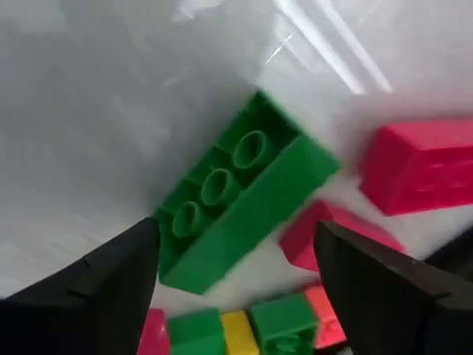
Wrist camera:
### If something is placed just left of the long red brick at x=440, y=162 in the picture, is it on the side of the long red brick at x=440, y=162 that faces the long green studded plastic brick at x=237, y=192?
yes

### Would pulling the long green studded plastic brick at x=237, y=192 toward the long red brick at x=440, y=162 mean dragging it to the left in the image?
no

